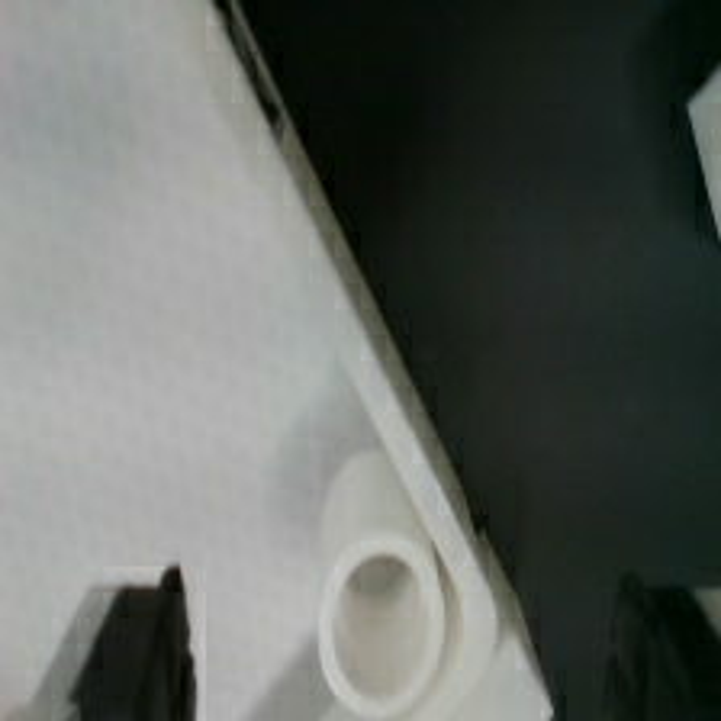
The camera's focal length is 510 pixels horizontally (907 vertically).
nearer of pixel (201, 645) and pixel (152, 336) ... Pixel (152, 336).
nearer of pixel (133, 503) and pixel (114, 606) ... Pixel (114, 606).
pixel (416, 655) range from camera ... 14 centimetres.
pixel (336, 626) distance from viewpoint ... 14 centimetres.
pixel (152, 416) z-depth ... 15 centimetres.
